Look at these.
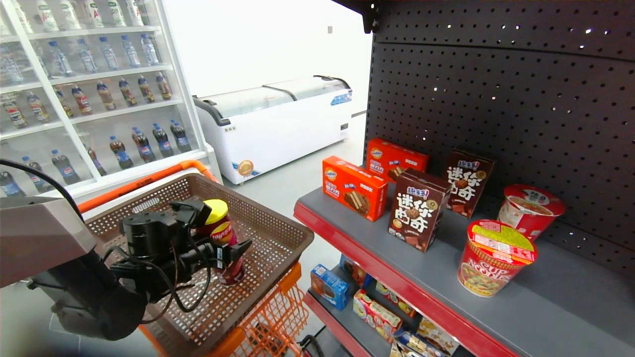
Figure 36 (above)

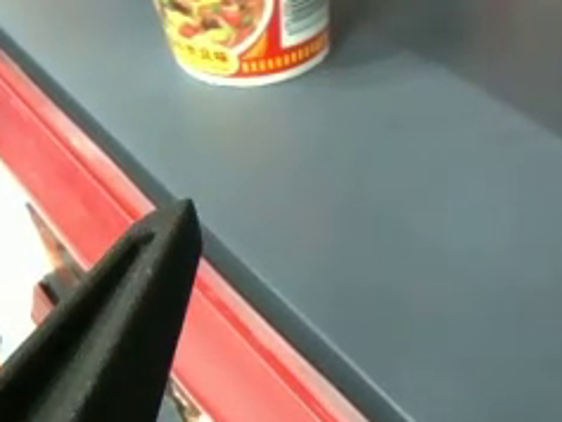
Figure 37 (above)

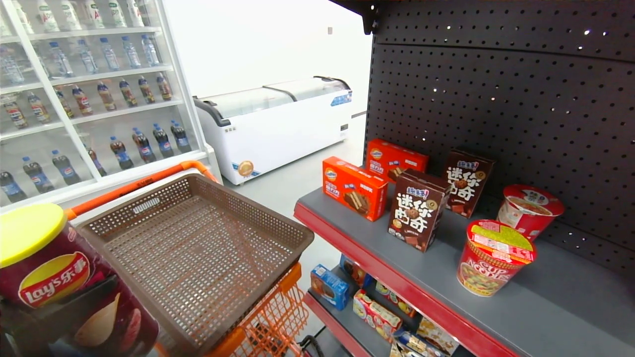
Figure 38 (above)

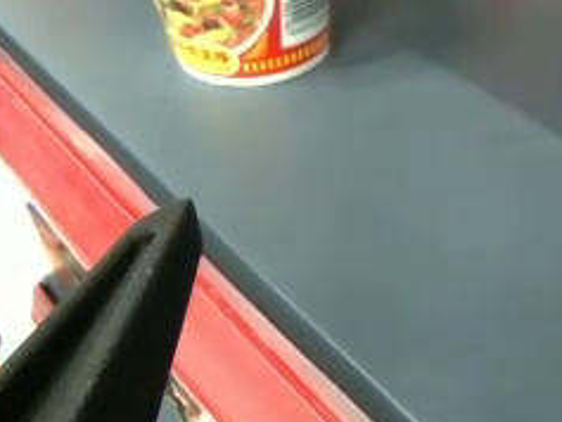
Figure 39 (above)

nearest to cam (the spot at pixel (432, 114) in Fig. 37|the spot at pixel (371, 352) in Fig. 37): The spot at pixel (371, 352) in Fig. 37.
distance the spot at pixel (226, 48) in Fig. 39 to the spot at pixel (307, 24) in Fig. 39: 34 mm.
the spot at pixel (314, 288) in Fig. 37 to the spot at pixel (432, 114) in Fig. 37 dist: 101 mm.
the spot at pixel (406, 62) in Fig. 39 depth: 347 mm.
